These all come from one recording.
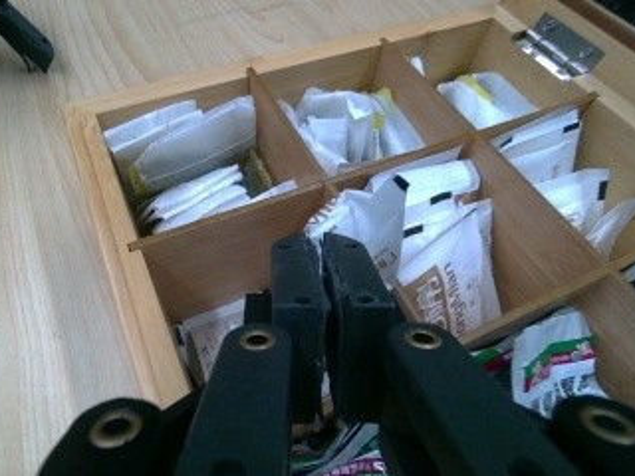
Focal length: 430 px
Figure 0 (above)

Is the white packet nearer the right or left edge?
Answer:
right
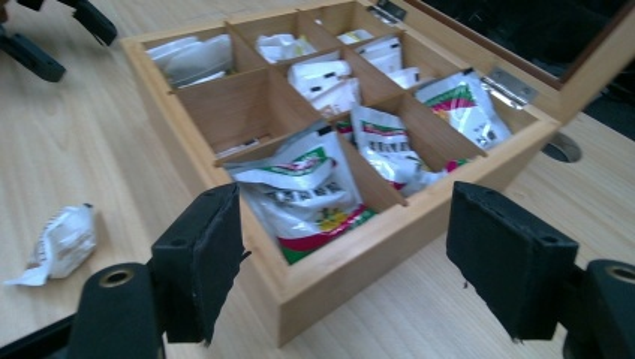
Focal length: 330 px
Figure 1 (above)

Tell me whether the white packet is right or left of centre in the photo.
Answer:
left
